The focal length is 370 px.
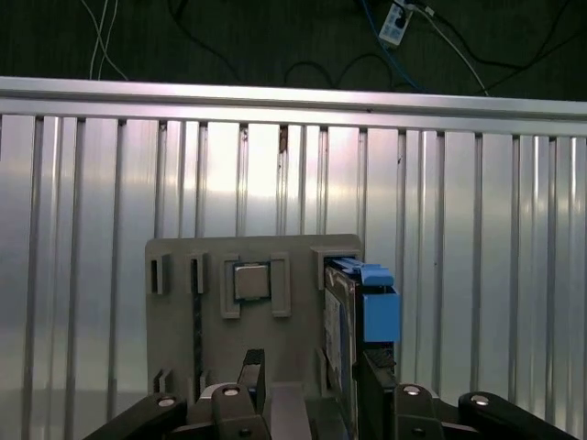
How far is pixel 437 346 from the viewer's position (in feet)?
1.202

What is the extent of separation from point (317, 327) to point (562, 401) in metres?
0.265

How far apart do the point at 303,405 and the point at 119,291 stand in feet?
0.668

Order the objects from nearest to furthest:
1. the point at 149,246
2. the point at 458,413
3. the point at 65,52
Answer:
the point at 458,413 → the point at 149,246 → the point at 65,52

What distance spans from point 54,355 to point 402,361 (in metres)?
0.341

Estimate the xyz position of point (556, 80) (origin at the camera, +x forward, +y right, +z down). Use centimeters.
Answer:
(125.9, 92.7, -50.4)

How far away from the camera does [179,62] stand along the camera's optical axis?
1.196m

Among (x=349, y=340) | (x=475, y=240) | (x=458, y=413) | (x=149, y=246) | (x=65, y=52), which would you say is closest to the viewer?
(x=458, y=413)

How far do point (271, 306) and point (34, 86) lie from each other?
31.6 cm

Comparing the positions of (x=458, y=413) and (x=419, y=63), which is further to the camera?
(x=419, y=63)

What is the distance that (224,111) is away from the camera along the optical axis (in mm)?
361

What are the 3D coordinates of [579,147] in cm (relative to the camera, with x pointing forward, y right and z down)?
(37.5, 30.0, -8.0)

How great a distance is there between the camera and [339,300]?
0.802ft

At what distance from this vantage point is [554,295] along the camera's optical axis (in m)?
0.371

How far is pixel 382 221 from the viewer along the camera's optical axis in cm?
36.6

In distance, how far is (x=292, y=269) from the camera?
0.350 metres

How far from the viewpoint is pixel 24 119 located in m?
0.353

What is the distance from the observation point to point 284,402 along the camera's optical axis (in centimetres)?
31.1

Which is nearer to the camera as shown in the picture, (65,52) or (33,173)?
(33,173)

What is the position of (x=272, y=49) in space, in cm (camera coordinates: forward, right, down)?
(120.6, -6.2, -58.4)

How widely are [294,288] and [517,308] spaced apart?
0.756 ft

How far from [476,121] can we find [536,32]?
4.095 ft
